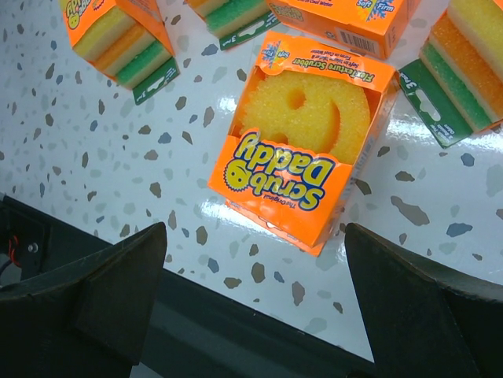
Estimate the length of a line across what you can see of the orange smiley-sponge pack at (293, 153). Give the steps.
Real size: about 15.3 cm
Endpoints: (262, 226), (338, 50)
Size in pixels = sqrt((338 - 262)^2 + (226 - 50)^2) = 192 px
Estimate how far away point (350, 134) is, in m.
0.211
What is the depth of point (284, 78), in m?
0.231
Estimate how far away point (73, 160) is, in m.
0.403
